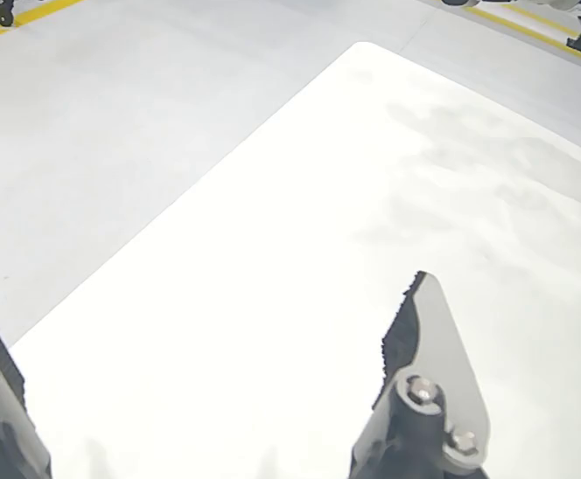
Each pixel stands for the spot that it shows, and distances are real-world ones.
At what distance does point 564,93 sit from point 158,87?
202.1cm

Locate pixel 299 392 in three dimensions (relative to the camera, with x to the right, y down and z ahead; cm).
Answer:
(0.8, 12.1, 33.4)

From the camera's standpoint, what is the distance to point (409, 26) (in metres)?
2.469

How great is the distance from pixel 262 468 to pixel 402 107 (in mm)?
541

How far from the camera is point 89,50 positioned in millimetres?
1662

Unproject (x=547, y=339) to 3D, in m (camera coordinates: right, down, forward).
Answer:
(0.249, 0.098, 0.455)

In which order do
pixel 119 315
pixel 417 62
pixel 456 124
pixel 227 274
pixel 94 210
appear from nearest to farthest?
pixel 119 315, pixel 227 274, pixel 456 124, pixel 94 210, pixel 417 62

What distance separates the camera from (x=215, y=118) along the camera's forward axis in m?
1.565

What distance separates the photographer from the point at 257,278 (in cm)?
39.2

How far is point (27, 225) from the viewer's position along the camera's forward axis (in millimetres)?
1061

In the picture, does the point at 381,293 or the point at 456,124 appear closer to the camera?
the point at 381,293

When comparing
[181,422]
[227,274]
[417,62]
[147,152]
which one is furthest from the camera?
[417,62]

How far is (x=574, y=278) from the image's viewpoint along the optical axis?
528 millimetres

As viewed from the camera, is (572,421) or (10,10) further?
(10,10)

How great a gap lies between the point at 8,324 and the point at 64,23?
1.535m

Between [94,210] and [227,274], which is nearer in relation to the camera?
[227,274]

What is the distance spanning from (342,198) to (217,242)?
165 millimetres

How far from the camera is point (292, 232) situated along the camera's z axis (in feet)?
1.450

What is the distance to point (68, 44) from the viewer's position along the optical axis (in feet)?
5.443

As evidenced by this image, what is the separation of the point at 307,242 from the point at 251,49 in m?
1.758

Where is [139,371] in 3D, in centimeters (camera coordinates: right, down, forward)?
(-11.3, 10.1, 30.1)

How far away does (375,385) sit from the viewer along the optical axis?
361 millimetres

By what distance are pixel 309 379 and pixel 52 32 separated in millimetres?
1996
